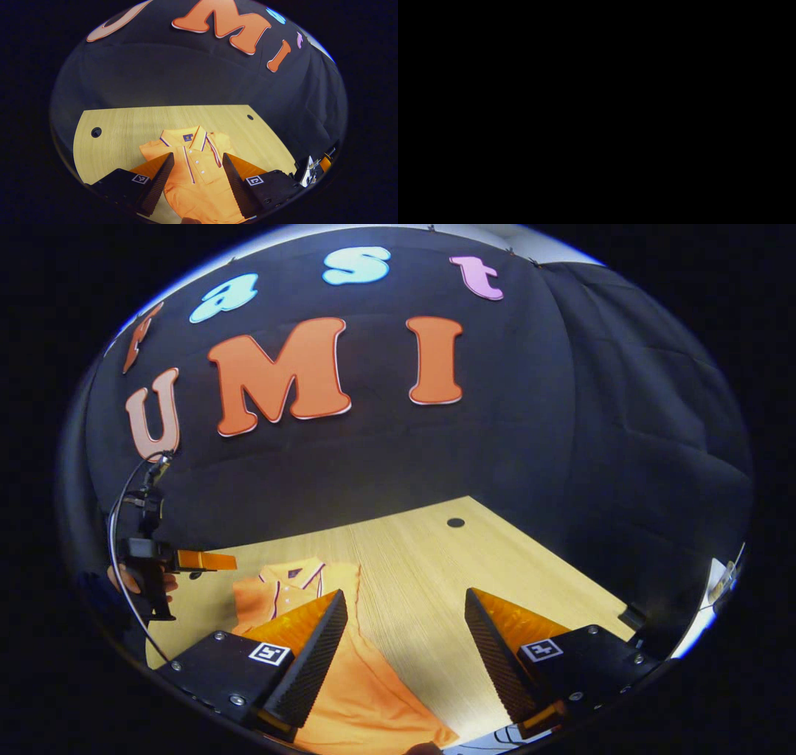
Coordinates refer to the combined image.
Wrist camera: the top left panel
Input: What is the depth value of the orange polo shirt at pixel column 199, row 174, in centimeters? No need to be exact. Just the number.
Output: 24
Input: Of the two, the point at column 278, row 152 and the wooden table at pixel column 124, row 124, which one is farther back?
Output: point at column 278, row 152
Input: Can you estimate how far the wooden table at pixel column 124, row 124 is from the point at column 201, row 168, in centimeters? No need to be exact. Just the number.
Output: 32
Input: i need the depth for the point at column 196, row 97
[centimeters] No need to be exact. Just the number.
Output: 47
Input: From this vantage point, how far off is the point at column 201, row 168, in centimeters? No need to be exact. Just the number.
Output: 26
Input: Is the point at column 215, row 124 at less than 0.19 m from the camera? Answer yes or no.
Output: no
